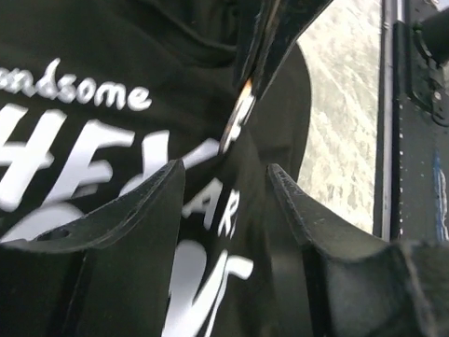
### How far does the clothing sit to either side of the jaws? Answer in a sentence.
The off-center distance of the clothing from the gripper centerline is 7.8 cm left.

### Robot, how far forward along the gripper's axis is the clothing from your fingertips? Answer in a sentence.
The along-axis distance from the fingertips to the clothing works out to 6.9 cm.

